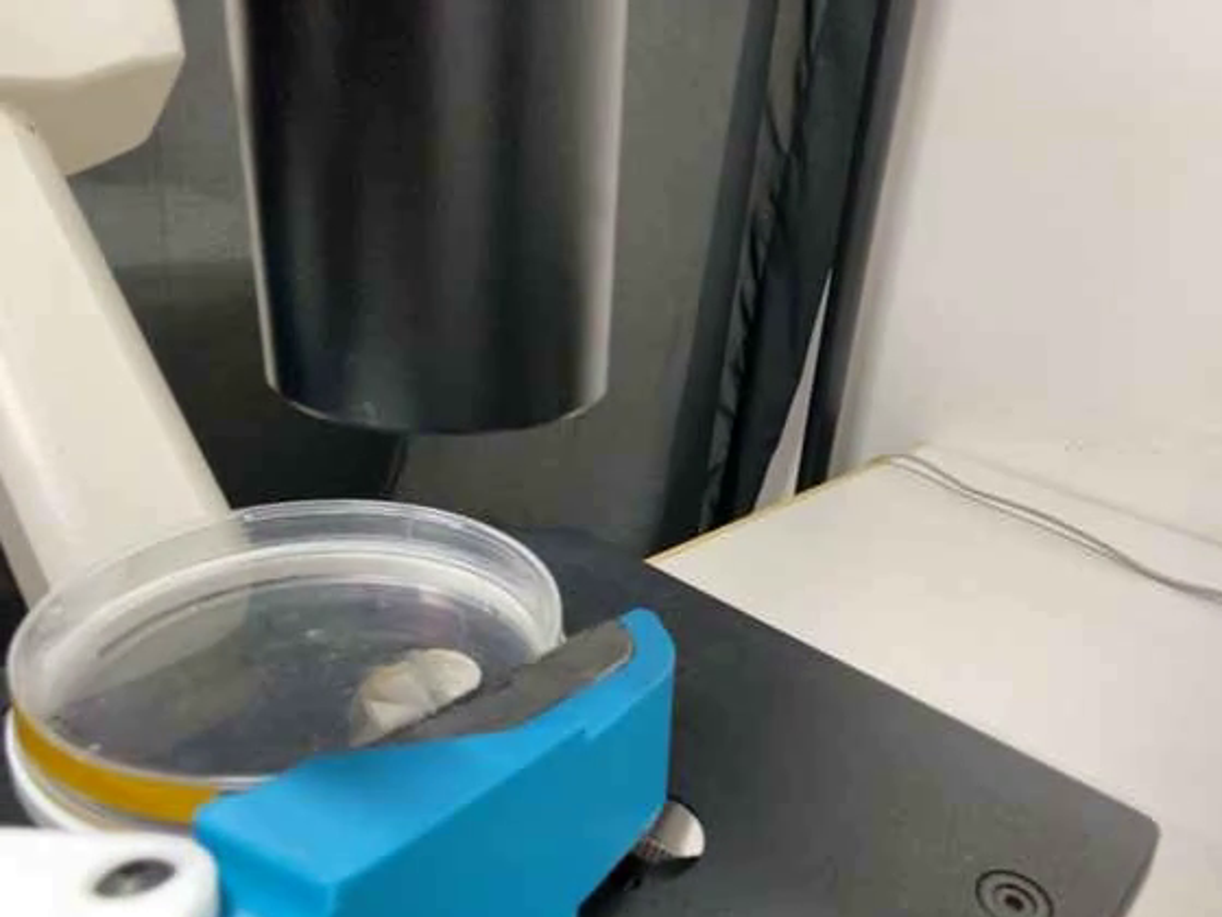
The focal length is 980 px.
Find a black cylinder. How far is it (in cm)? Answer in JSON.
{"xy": [433, 140], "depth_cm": 10.4}
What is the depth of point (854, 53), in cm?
76.1
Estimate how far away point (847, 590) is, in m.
0.62
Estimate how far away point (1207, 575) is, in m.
0.67
